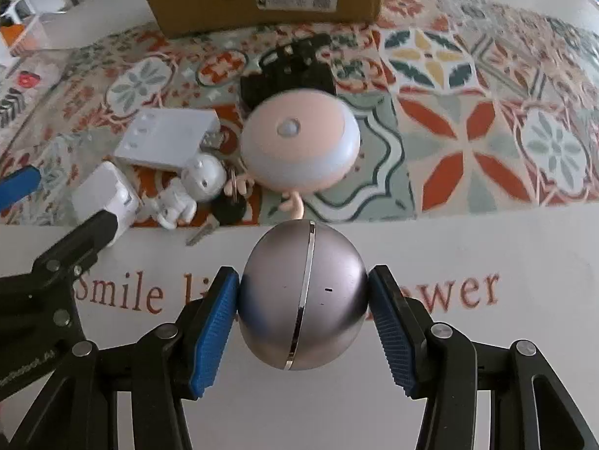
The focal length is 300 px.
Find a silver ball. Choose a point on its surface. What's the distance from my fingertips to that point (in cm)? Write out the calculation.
Where the fingertips would meet: at (305, 279), depth ≈ 12.9 cm
Silver ball: at (302, 294), depth ≈ 10.4 cm
Forward = object depth - fingertip depth = 10.4 - 12.9 = -2.5 cm
Right of the fingertips ≈ -0.1 cm
Down from the fingertips ≈ -0.1 cm
Distance = sqrt(forward^2 + right^2 + down^2) = sqrt((-2.5)^2 + (-0.1)^2 + (-0.1)^2) = 2.5 cm
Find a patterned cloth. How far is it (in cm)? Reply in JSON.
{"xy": [482, 106], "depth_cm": 19.9}
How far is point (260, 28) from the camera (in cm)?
27.0
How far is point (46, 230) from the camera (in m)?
0.191
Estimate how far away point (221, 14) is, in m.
0.256
